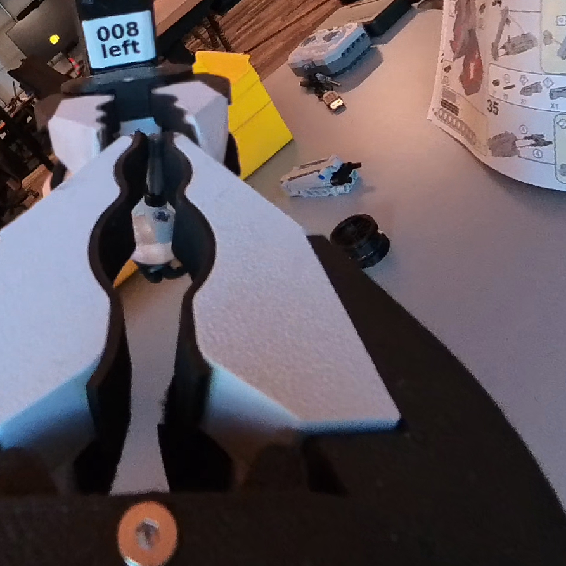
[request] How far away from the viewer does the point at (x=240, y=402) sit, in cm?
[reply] 7.2
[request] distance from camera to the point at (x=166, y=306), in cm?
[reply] 45.2
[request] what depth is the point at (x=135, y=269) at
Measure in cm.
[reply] 53.2
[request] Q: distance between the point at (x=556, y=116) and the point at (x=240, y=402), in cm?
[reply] 26.4
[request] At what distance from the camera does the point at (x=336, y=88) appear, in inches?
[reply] 22.1
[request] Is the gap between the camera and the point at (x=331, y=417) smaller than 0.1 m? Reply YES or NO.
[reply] YES.
